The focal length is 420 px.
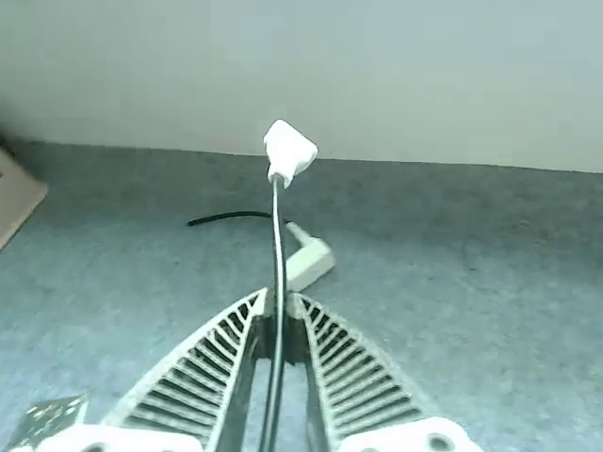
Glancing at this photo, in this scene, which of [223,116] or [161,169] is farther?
[161,169]

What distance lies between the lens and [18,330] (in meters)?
0.445

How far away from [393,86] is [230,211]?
0.716ft

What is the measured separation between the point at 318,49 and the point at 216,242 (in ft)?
0.728

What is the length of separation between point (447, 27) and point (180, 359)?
31.2 cm

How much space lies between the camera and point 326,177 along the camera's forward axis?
0.462 meters

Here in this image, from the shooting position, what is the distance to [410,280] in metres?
0.378

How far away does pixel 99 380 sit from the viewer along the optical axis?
0.396m

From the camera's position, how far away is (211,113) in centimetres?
45.6

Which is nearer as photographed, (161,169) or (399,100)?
(399,100)

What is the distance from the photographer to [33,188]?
1.686 ft

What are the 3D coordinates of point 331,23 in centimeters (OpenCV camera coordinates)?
(1.4, -15.7, 33.0)

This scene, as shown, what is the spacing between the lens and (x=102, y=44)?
0.405 metres

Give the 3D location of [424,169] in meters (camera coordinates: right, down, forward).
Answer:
(0.113, -0.057, 0.431)

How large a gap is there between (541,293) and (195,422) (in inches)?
12.97

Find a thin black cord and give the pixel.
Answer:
[278, 234]

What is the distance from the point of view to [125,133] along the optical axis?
1.729 feet

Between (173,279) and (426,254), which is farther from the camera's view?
(173,279)
